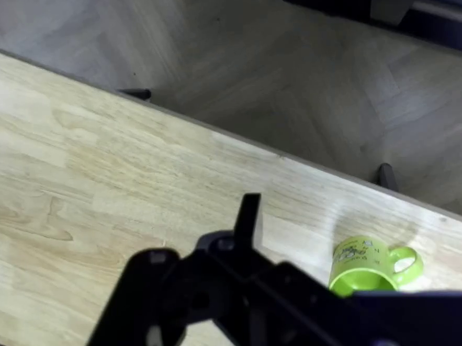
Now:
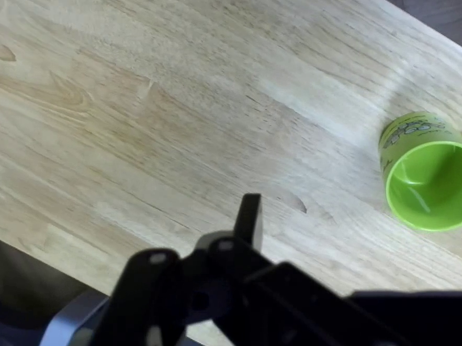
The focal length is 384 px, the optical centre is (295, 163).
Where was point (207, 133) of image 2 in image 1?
hidden
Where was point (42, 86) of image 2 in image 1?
[91, 254]
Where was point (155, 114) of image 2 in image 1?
hidden
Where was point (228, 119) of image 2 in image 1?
hidden
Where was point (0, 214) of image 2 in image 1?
out of view
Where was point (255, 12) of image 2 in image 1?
[227, 186]
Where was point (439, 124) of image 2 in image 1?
[362, 249]
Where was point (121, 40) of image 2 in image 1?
[141, 217]
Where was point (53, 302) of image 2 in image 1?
out of view
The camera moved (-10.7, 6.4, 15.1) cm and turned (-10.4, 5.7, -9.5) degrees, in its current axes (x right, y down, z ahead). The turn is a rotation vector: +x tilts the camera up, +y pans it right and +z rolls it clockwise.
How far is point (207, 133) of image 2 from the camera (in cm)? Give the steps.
In image 1: hidden, so can't triangulate
Depth by eye ≈ 43.3 cm
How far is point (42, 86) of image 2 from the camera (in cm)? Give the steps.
In image 1: (91, 254)
Lens distortion: small
Without the rotation = (91, 254) rotated by (10.4, -5.7, 9.5) degrees = (36, 147)
Shift in y = 147 - 86 = 61 px
Pixels from centre = 147 - 163 = -16 px
Depth = (focal length · move down - pixels from centre · move ahead) / shift = (384 · 6.4 - (-16) · 15.1) / 61 = (2457.6 - (-241.6)) / 61 = 2699.2 / 61 = 44.2 cm
